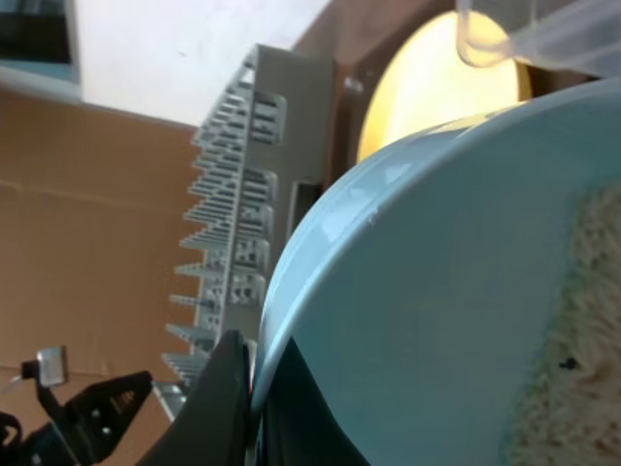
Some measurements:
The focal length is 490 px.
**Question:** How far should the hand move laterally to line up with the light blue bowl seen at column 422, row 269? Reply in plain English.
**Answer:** 1.5 inches to the right to line up with the light blue bowl.

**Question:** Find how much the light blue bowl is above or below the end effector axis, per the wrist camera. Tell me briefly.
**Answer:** 0.4 inches up relative to the gripper axis.

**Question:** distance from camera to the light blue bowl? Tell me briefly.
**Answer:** Around 4.2 inches.

